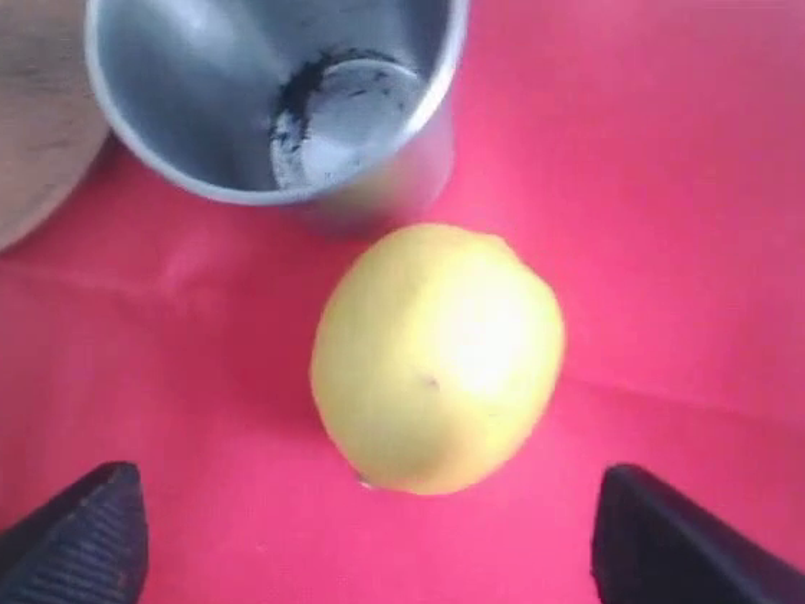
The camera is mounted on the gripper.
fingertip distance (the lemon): 0.039 m
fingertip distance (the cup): 0.144 m
